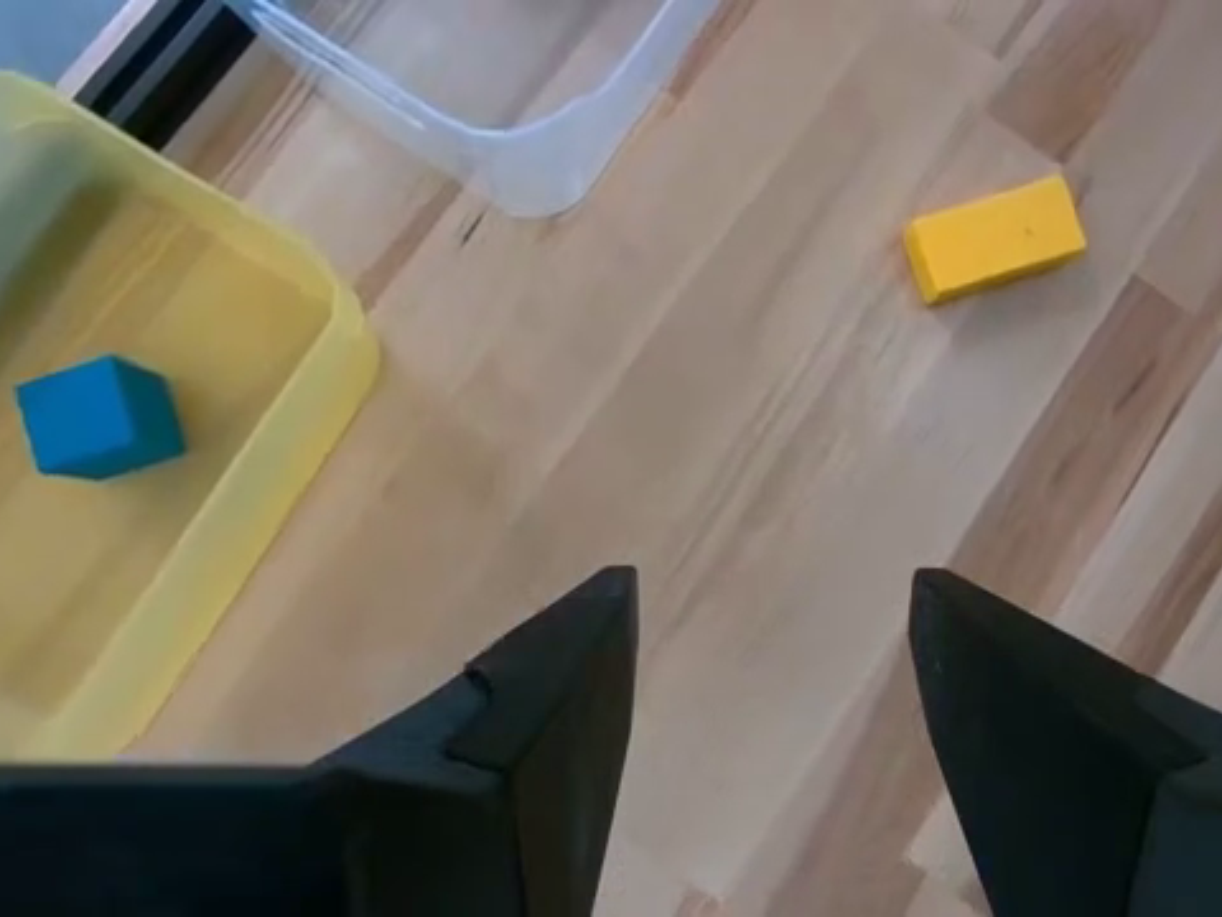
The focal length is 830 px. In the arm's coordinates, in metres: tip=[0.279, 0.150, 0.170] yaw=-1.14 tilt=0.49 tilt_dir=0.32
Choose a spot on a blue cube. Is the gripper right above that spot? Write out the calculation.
Blue cube: pixel (100, 411)
Spot straight below the gripper: (716, 592)
Offset right in the image ≈ -0.192 m
Offset up in the image ≈ 0.057 m
Image right, in the arm's axes = (cos(yaw), sin(yaw)) = (cos(-1.14), sin(-1.14)) = (0.418, -0.909)
Image up, in the arm's axes = (-sin(yaw), cos(yaw)) = (0.909, 0.418)
Move = offset right * image right + offset up * image up = -0.192 * (0.418, -0.909) + 0.057 * (0.909, 0.418) = (-0.028, 0.198) m
Goal = tip + move = (0.279, 0.150) + (-0.028, 0.198) = (0.251, 0.348) m
Length of the move = sqrt((-0.028)^2 + 0.198^2) = 0.200 m
Lined up (within 0.02 m)? 0.200 >= 0.02, so no
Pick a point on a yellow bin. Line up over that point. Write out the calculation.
Yellow bin: pixel (77, 255)
Spot straight below the gripper: (716, 592)
Offset right in the image ≈ -0.222 m
Offset up in the image ≈ 0.118 m
Image right, in the arm's axes = (cos(yaw), sin(yaw)) = (cos(-1.14), sin(-1.14)) = (0.418, -0.909)
Image up, in the arm's axes = (-sin(yaw), cos(yaw)) = (0.909, 0.418)
Move = offset right * image right + offset up * image up = -0.222 * (0.418, -0.909) + 0.118 * (0.909, 0.418) = (0.014, 0.251) m
Goal = tip + move = (0.279, 0.150) + (0.014, 0.251) = (0.293, 0.401) m
Length of the move = sqrt(0.014^2 + 0.251^2) = 0.251 m
Lined up to begin with (within 0.02 m)? 0.251 >= 0.02, so no
